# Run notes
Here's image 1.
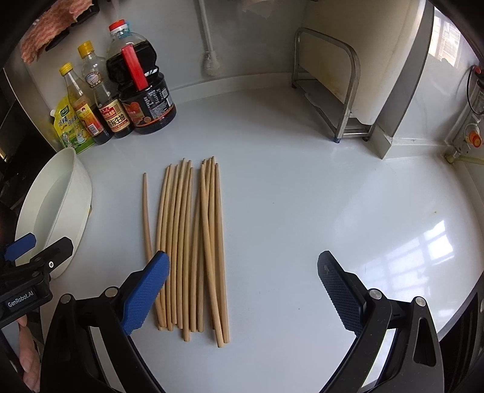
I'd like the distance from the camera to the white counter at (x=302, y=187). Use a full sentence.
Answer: Relative to the camera, the white counter at (x=302, y=187) sits at a depth of 24.5 centimetres.
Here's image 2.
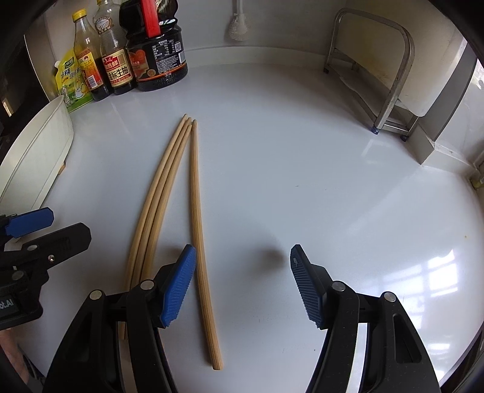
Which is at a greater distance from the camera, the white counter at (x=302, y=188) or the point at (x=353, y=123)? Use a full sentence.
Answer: Between the white counter at (x=302, y=188) and the point at (x=353, y=123), the more distant from the lens is the point at (x=353, y=123).
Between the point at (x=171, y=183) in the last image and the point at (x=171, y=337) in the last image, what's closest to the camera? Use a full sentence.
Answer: In the comparison between the point at (x=171, y=183) in the last image and the point at (x=171, y=337) in the last image, the closer to the camera is the point at (x=171, y=337) in the last image.
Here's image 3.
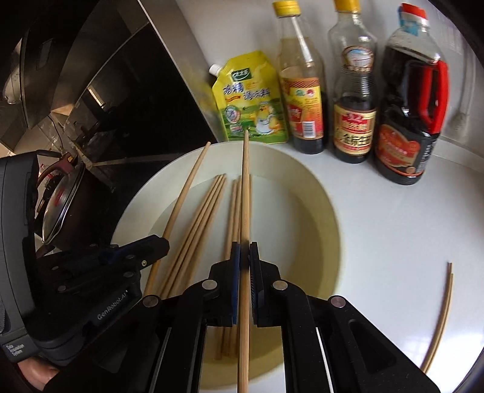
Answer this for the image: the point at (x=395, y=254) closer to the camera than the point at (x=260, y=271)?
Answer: No.
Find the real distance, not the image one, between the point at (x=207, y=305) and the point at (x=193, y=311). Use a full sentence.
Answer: Measured point to point, the point at (x=207, y=305) and the point at (x=193, y=311) are 1.1 centimetres apart.
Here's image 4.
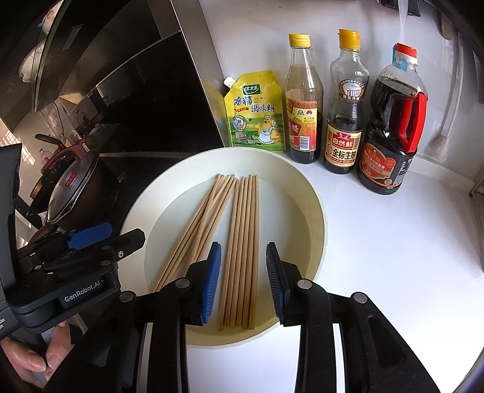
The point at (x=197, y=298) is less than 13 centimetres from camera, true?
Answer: Yes.
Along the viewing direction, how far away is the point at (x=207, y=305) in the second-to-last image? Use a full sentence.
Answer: The distance between the lens and the point at (x=207, y=305) in the second-to-last image is 7.0 centimetres.
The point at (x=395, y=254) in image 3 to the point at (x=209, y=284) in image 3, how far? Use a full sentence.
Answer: The straight-line distance between the point at (x=395, y=254) in image 3 and the point at (x=209, y=284) in image 3 is 22.6 centimetres.
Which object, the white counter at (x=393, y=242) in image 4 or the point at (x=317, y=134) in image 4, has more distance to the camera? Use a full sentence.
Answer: Between the white counter at (x=393, y=242) in image 4 and the point at (x=317, y=134) in image 4, the one lying at greater depth is the point at (x=317, y=134) in image 4.
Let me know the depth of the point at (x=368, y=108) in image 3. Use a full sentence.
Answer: The estimated depth of the point at (x=368, y=108) in image 3 from the camera is 17.2 centimetres.
